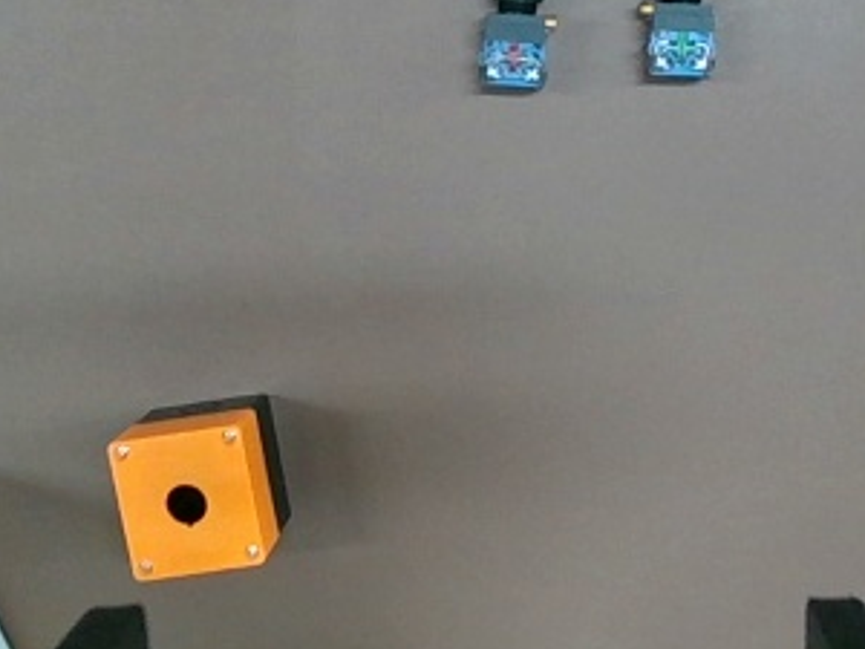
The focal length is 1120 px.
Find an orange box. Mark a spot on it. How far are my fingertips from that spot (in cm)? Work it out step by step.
Where the fingertips would meet: pixel (478, 621), depth ≈ 16.4 cm
Orange box: pixel (203, 497), depth ≈ 59.7 cm
Ahead = object depth - fingertip depth = 59.7 - 16.4 = 43.3 cm
Right of the fingertips ≈ -17.6 cm
Down from the fingertips ≈ 9.2 cm
Straight-line distance = √(ahead² + right² + down²) = √(43.3² + (-17.6)² + 9.2²) = 47.6 cm
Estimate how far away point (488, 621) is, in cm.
66.1
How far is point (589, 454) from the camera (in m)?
0.649
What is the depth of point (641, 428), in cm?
64.7
